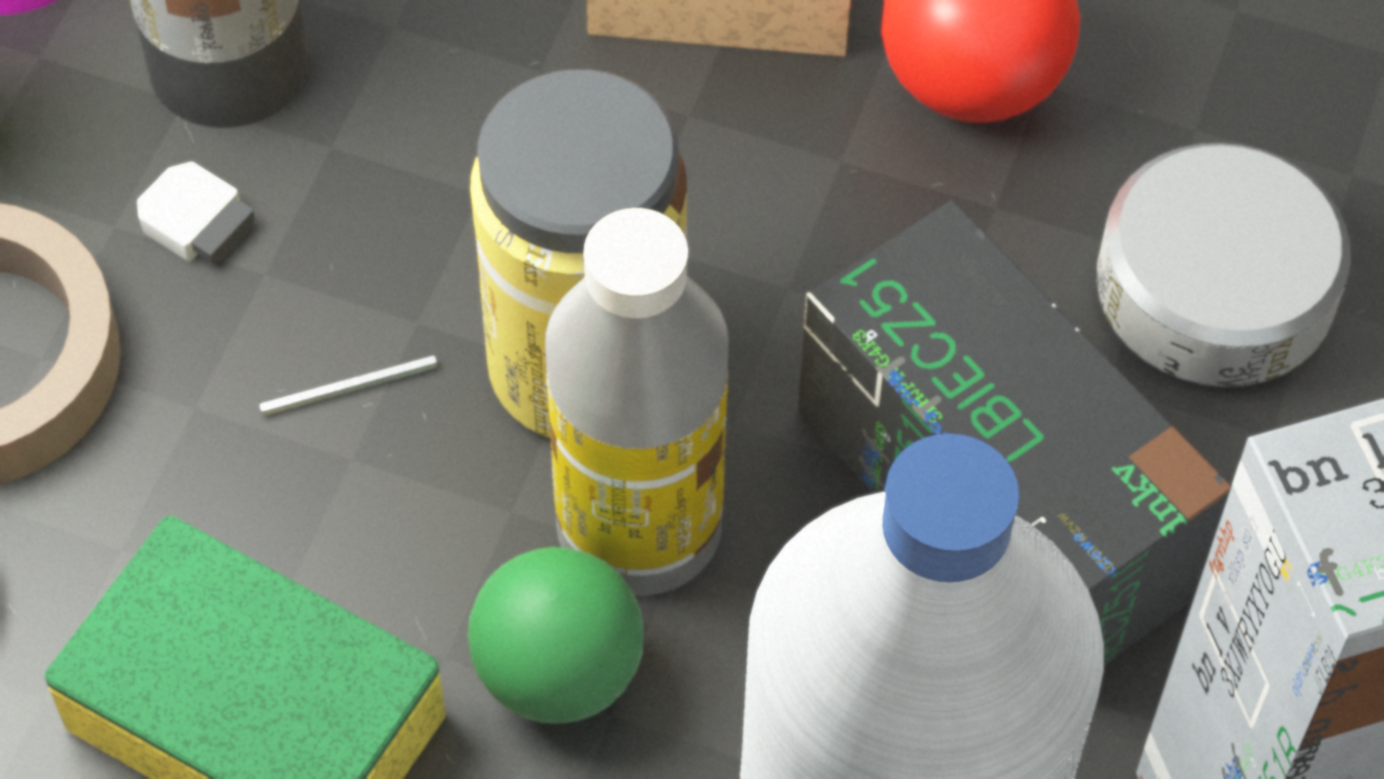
So how far is the bottle at pixel (639, 406) from the can at pixel (1223, 264)?
1. 11.8 centimeters 2. 24.4 centimeters
Answer:
2.
Guess how far point (931, 88) is from the lens.
1. 483.1 centimeters 2. 228.9 centimeters 3. 108.4 centimeters 4. 1019.8 centimeters
Answer:
3.
Tell me if point (1201, 490) is beyond 50 centimeters from the camera.
1. No 2. Yes
Answer:
2.
distance from the box at pixel (1021, 394) to point (1094, 586)?
1. 21.2 centimeters 2. 7.1 centimeters 3. 12.3 centimeters
Answer:
2.
If I'm looking through this camera, how far away is point (692, 353)?
1. 55.4 centimeters 2. 91.2 centimeters 3. 33.7 centimeters
Answer:
2.
